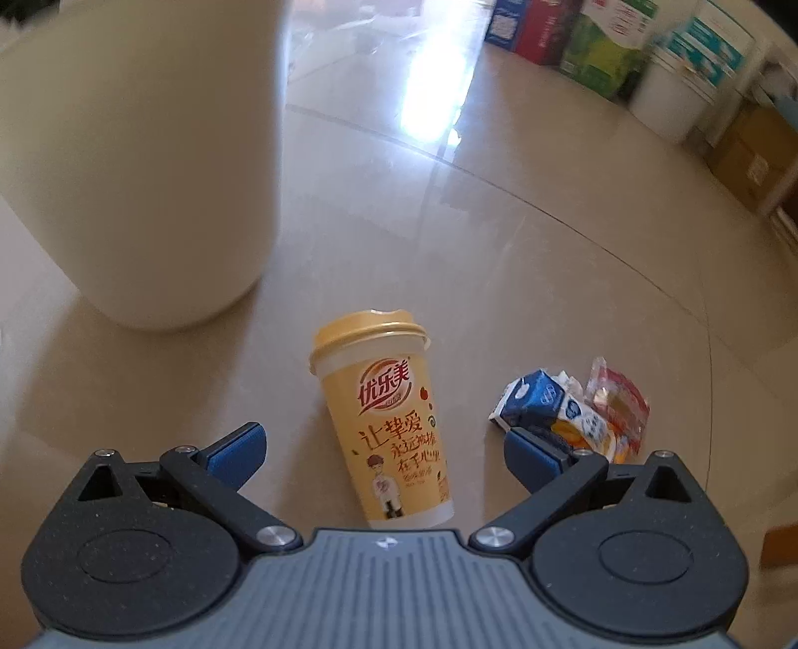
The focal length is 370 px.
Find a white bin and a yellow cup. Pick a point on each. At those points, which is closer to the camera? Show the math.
White bin: pixel (669, 95), depth ≈ 64.1 cm
Yellow cup: pixel (367, 359), depth ≈ 21.1 cm
Comparison: 21.1 < 64.1
Answer: yellow cup
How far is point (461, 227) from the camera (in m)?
0.394
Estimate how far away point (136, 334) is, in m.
0.276
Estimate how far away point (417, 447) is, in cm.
21.4
